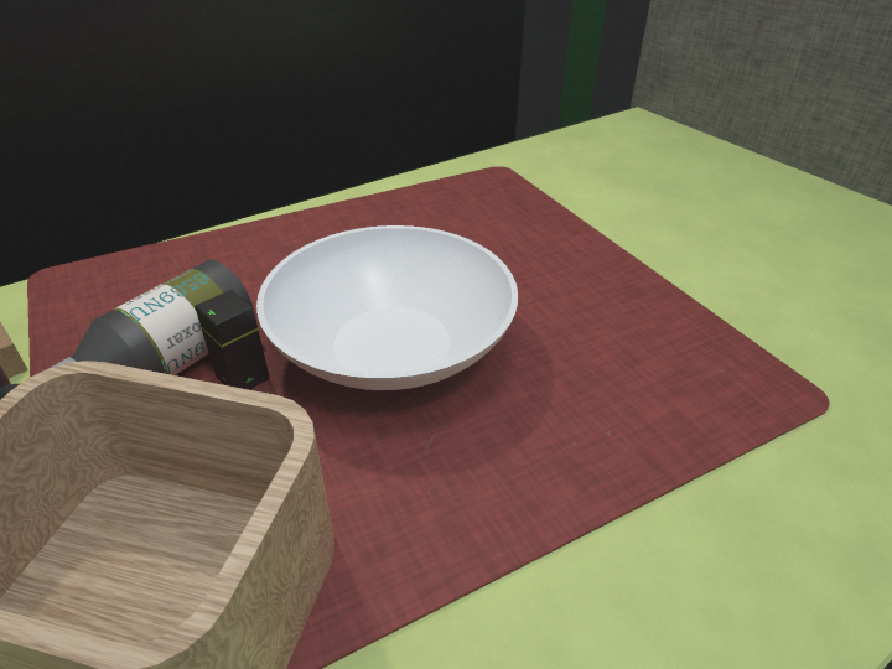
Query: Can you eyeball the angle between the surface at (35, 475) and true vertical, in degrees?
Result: 0
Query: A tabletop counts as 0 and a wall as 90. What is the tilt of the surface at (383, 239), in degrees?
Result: 65
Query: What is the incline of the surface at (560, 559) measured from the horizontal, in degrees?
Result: 0
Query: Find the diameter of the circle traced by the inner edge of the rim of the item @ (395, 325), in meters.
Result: 0.161
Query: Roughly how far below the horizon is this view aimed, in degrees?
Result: 39
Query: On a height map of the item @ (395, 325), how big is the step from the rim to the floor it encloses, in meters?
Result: 0.044
